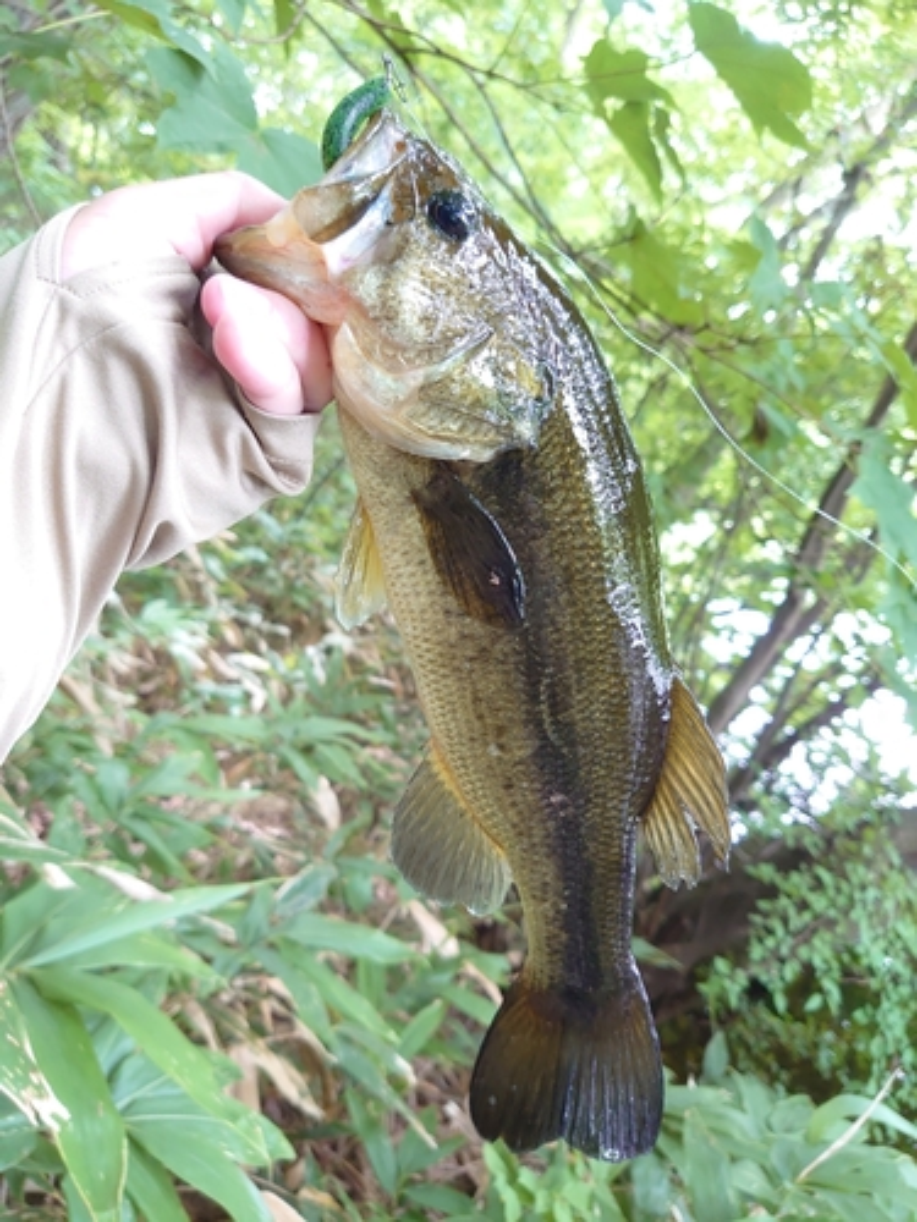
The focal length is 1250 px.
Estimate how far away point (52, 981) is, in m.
0.44
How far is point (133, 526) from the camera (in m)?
0.38
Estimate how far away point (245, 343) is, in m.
0.35
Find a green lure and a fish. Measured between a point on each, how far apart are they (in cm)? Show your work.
Green lure: at (353, 116), depth ≈ 37.0 cm
Fish: at (502, 607), depth ≈ 39.3 cm
Offset in the image plane ≈ 15.3 cm
Depth offset = 39.3 - 37.0 = 2.3 cm
Total distance = √(offset in the image plane² + depth offset²) = √(15.3² + 2.3²) = 15.5 cm
